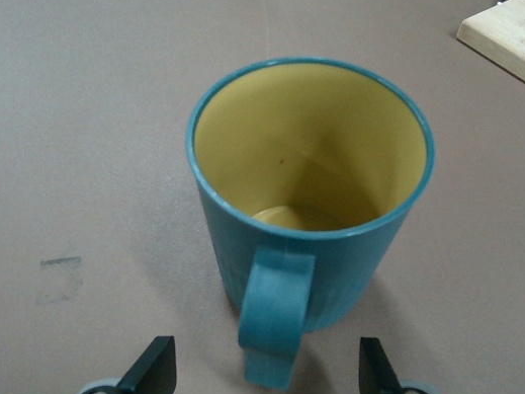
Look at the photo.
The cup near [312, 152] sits 3.9 in from the gripper's fingertips.
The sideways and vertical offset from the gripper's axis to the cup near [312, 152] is 0.8 in right and 3.6 in up.
